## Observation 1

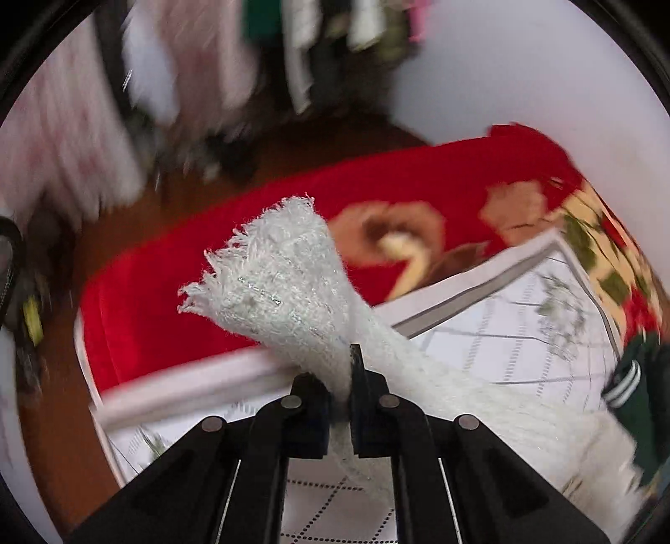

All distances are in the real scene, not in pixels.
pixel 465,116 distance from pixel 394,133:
0.60 m.
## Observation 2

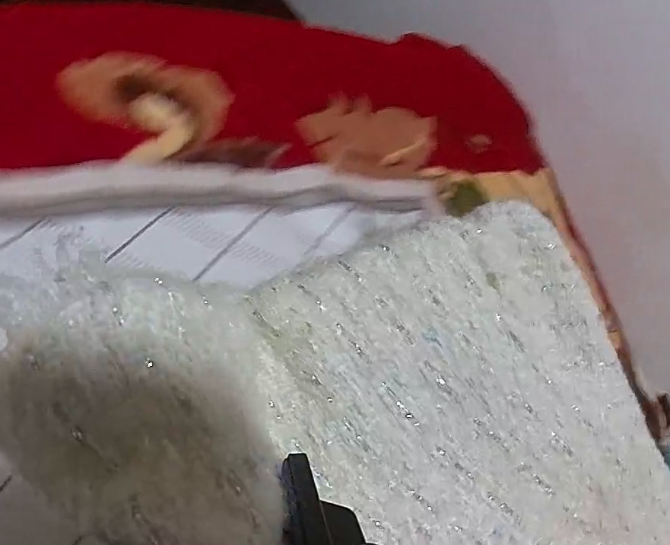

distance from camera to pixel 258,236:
0.42 m.
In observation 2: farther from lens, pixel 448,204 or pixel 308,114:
Pixel 448,204.
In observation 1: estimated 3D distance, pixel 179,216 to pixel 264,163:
0.54 m.
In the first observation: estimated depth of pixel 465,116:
1.00 m.
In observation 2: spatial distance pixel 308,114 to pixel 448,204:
0.26 m.
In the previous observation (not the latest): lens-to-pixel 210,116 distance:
0.91 m.
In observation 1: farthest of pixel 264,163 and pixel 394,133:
Pixel 394,133.
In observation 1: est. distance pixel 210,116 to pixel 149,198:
0.68 m.
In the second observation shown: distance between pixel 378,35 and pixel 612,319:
1.13 m.
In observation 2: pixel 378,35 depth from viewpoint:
1.43 m.
